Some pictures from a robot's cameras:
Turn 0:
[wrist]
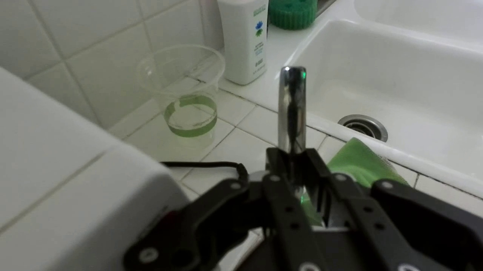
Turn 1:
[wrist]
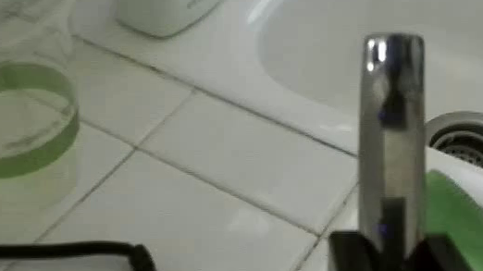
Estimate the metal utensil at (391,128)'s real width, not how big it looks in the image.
1.6 cm

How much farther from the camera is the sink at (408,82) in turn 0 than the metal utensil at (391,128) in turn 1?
49.4 cm

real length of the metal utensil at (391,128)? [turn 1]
5.5 cm

